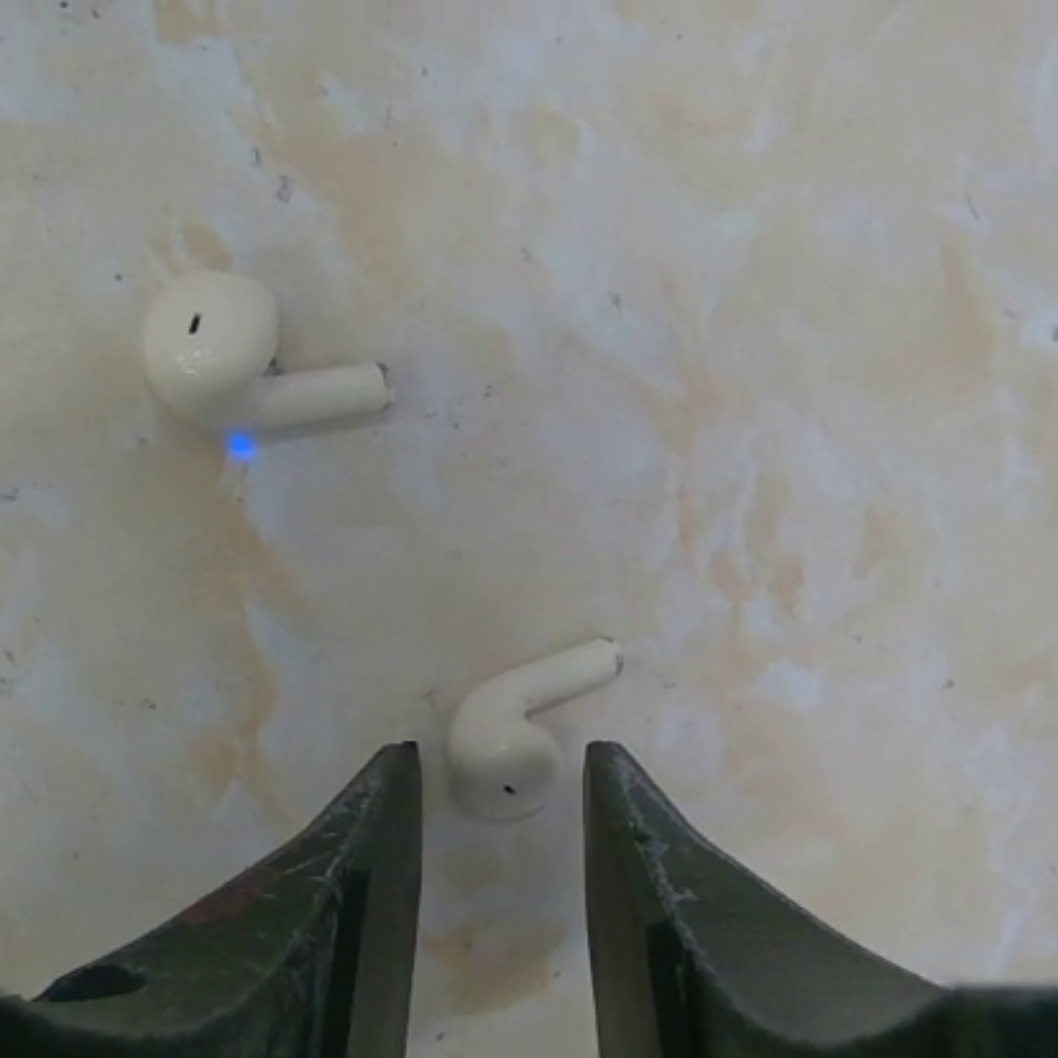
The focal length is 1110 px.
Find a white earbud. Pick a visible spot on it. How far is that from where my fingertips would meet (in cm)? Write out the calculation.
Where the fingertips would meet: at (502, 774), depth ~ 14.9 cm
White earbud: at (210, 318), depth ~ 12.5 cm
Forward = object depth - fingertip depth = 12.5 - 14.9 = -2.4 cm
Right of the fingertips ~ -3.3 cm
Down from the fingertips ~ -5.5 cm
Distance = sqrt(forward**2 + right**2 + down**2) = sqrt((-2.4)**2 + (-3.3)**2 + (-5.5)**2) = 6.8 cm
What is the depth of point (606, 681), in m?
0.168
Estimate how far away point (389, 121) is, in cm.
14.4
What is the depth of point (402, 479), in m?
0.150
